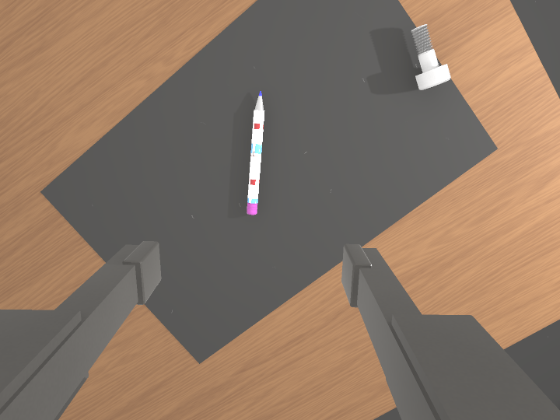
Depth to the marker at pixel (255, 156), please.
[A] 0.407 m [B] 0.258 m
A
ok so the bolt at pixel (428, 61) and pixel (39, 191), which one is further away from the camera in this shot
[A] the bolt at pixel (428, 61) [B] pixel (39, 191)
B
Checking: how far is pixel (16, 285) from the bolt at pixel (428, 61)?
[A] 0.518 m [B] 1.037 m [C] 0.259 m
A
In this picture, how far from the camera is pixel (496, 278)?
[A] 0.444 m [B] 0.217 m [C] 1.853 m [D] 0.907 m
A
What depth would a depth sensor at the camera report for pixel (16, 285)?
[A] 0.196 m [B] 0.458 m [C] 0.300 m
B
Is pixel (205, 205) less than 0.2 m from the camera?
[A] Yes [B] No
B
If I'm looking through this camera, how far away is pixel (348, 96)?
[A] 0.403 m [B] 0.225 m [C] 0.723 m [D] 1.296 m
A
